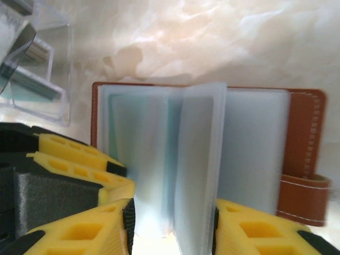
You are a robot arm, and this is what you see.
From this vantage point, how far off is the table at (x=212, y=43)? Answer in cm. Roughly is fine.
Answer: The depth is 13 cm.
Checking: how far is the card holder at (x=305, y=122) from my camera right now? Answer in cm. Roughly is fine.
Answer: The camera is 11 cm from the card holder at (x=305, y=122).
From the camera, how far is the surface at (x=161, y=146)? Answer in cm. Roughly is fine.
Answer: The depth is 13 cm.
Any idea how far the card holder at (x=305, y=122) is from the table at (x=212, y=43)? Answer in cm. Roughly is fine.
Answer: My estimate is 7 cm.
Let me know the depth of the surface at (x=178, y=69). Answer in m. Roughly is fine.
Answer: Looks like 0.14 m.
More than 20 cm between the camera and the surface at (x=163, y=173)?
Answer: Nope
